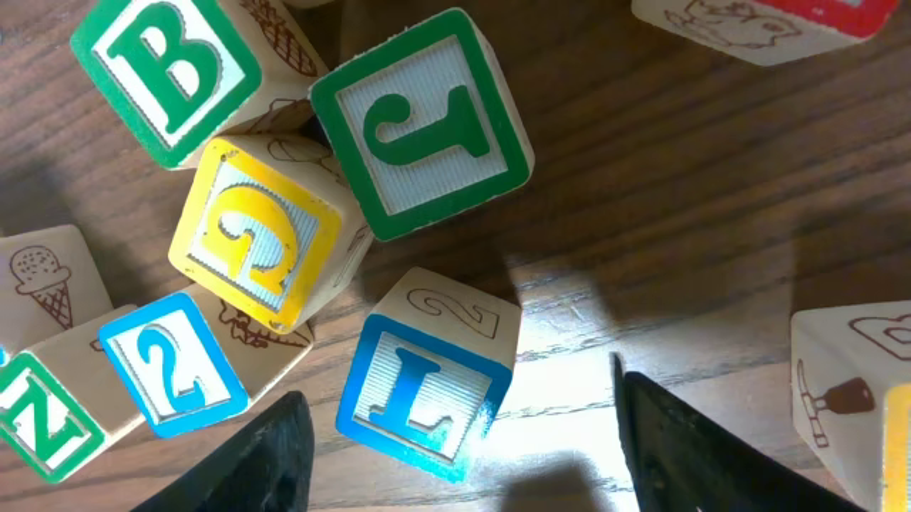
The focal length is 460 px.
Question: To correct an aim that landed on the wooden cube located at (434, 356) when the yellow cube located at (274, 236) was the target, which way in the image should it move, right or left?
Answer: left

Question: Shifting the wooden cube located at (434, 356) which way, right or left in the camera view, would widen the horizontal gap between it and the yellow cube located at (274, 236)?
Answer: right

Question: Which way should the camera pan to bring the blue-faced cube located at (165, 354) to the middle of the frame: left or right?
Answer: left

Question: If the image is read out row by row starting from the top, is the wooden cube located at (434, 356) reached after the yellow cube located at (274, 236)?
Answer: yes

